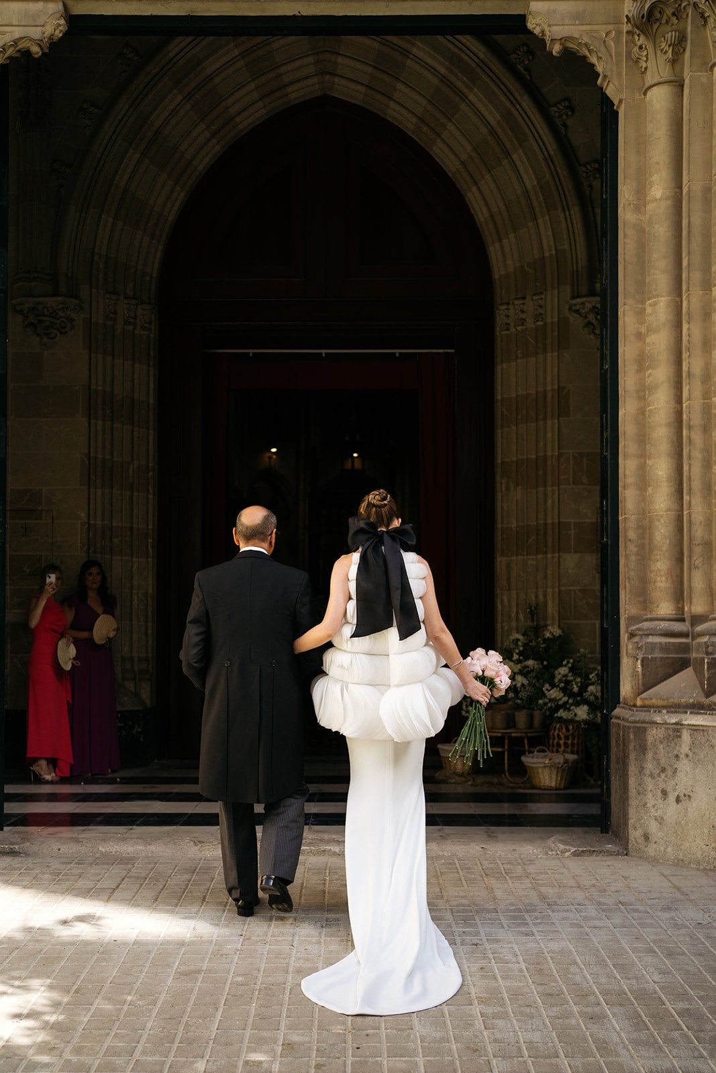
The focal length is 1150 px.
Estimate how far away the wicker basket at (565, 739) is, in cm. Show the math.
Opposite edges: (565, 721), (565, 754)
Real size: about 26.5 cm
Size in pixels = 754 - 721 = 33 px
Distance from the camera = focal length * real size / size in pixels = 1150 * 26.5 / 33 = 923.5 cm
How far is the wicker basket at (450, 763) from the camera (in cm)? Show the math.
Opposite edges: (441, 764), (471, 764)
Real size: about 24.6 cm
Size in pixels = 471 - 441 = 30 px
Distance from the camera = focal length * real size / size in pixels = 1150 * 24.6 / 30 = 943.0 cm
